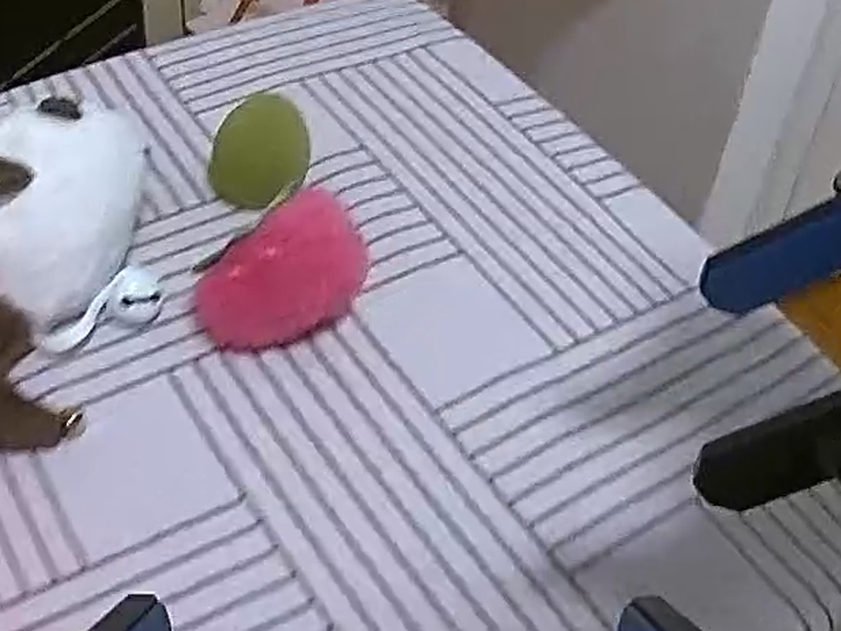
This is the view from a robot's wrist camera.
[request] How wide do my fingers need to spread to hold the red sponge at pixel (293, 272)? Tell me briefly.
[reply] About 4.0 centimeters, judging by the image.
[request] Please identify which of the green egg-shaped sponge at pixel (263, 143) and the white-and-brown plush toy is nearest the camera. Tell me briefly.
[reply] Pretty sure it's the white-and-brown plush toy.
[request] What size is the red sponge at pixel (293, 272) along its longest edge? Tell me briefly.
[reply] close to 6.3 centimeters
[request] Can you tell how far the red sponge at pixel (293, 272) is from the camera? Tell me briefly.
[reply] Its depth is about 34.2 centimeters.
